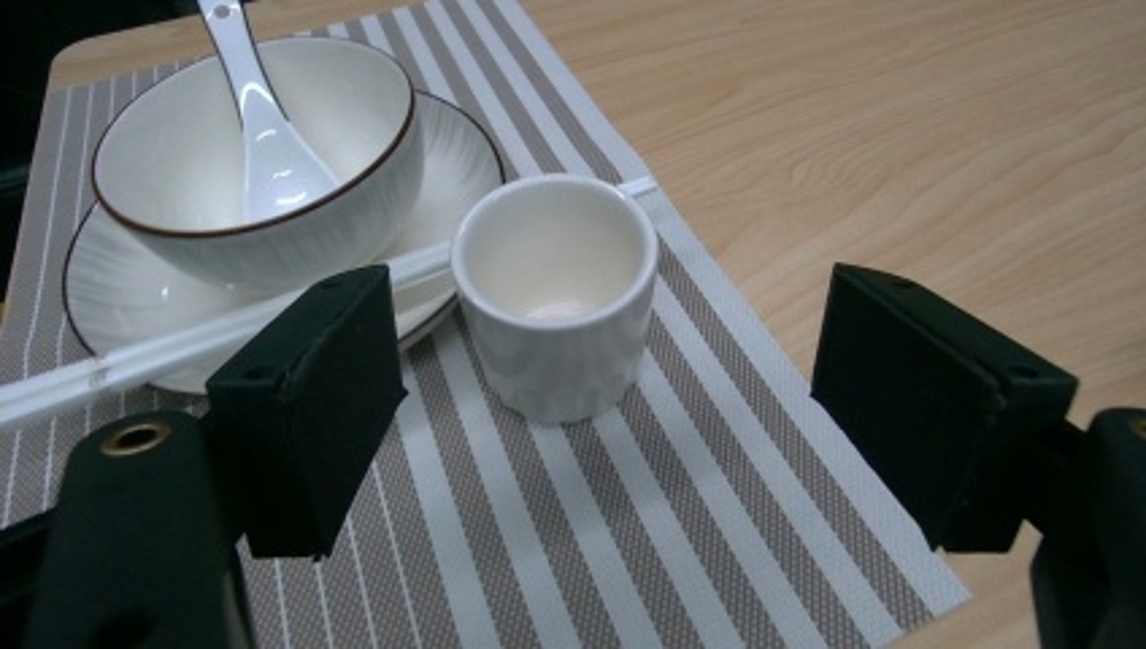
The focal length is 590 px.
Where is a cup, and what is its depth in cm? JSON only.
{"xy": [552, 290], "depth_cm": 23.2}
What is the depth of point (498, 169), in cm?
25.7
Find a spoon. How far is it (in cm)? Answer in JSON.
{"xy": [263, 128], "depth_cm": 24.3}
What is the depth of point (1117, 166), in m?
0.290
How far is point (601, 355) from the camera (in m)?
0.181
